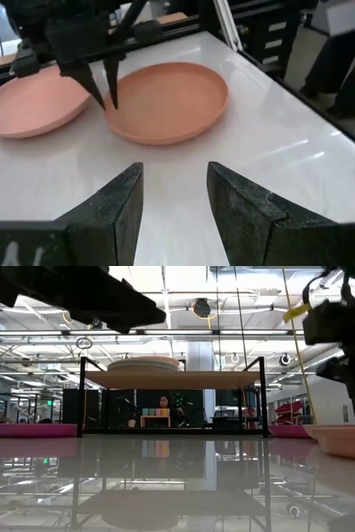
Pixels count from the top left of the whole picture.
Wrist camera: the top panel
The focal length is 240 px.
Prompt: Along the gripper's axis, how far is the plate at column 168, row 100 ahead of the jaws?
Response: 27.0 centimetres.

